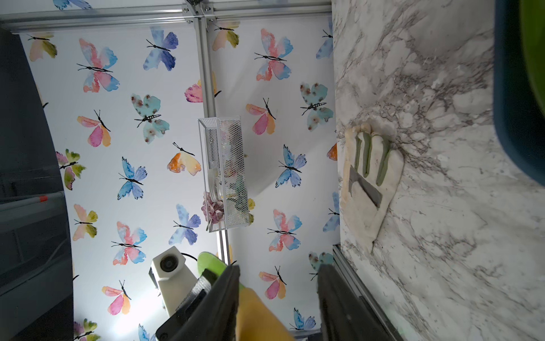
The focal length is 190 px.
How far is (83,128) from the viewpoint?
63.8 cm

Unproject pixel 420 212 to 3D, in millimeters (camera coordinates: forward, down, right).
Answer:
(279, 58, 214)

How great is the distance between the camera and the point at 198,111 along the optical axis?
2.104 feet

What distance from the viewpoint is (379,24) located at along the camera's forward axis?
33.6 cm

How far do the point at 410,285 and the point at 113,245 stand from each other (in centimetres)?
88.6

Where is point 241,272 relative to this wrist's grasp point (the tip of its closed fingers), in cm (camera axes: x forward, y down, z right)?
(59.6, 29.8, -11.5)

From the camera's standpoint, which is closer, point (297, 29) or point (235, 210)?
point (235, 210)

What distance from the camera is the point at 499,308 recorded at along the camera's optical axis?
188 millimetres

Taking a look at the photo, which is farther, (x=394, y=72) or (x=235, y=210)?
(x=235, y=210)

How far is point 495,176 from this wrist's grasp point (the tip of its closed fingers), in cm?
23.3

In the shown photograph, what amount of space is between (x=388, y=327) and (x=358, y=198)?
0.244 metres

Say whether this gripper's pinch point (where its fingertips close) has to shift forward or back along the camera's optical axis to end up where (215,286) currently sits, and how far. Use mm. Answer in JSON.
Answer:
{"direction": "back", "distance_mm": 18}

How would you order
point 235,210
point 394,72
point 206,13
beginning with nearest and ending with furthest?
point 394,72 < point 235,210 < point 206,13

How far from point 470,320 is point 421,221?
110 millimetres

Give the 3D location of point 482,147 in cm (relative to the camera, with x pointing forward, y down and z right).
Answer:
(19.2, -2.0, 21.0)

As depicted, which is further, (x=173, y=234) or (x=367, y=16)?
(x=173, y=234)

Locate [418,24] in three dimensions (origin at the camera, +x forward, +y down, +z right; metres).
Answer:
(0.254, -0.180, 0.194)

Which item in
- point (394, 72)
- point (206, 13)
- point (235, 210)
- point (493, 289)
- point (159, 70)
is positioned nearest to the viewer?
point (493, 289)

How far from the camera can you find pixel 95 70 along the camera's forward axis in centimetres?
61.8

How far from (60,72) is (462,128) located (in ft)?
3.332

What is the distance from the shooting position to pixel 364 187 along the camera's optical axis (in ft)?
1.305

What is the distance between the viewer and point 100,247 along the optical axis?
0.683m

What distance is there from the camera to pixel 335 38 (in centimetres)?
52.7

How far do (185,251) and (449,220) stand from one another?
73.6 centimetres

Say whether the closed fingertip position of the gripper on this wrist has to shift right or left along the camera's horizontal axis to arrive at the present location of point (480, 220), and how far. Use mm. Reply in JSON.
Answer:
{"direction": "right", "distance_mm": 215}

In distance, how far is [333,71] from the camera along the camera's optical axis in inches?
24.67

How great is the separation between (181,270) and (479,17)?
0.413m
